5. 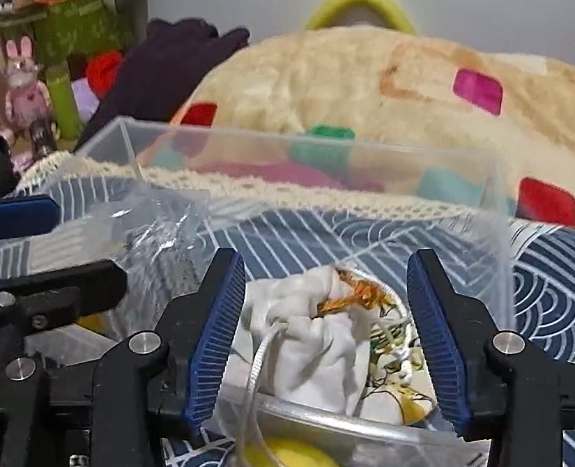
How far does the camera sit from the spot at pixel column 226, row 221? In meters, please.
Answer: Approximately 0.312 m.
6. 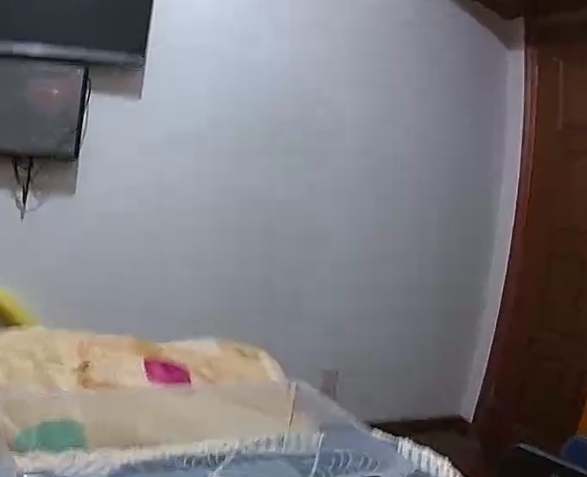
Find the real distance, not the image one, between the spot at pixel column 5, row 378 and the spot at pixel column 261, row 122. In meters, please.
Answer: Approximately 1.303 m.
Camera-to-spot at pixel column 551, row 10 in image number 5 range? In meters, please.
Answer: Approximately 1.084 m.
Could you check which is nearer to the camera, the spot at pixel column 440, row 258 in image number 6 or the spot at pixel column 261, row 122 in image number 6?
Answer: The spot at pixel column 261, row 122 in image number 6.
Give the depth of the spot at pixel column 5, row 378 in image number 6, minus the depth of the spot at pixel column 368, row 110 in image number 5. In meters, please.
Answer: 0.100 m.
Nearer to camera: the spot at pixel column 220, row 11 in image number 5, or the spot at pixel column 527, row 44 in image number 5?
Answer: The spot at pixel column 527, row 44 in image number 5.
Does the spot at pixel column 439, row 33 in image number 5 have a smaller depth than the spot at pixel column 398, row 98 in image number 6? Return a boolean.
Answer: True
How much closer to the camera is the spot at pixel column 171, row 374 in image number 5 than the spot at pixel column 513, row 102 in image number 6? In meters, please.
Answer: 2.325 m.
